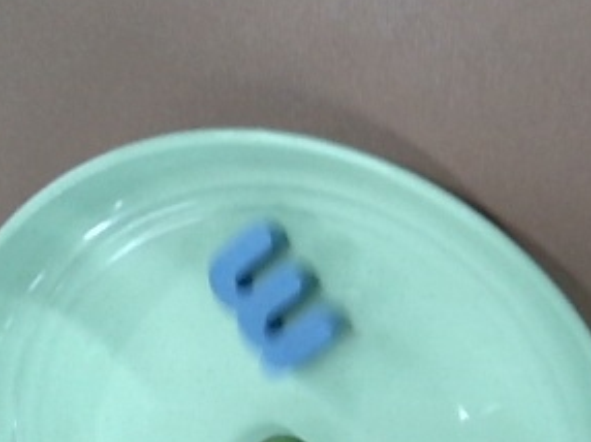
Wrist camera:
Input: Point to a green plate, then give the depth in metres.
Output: x=29, y=428, 0.243 m
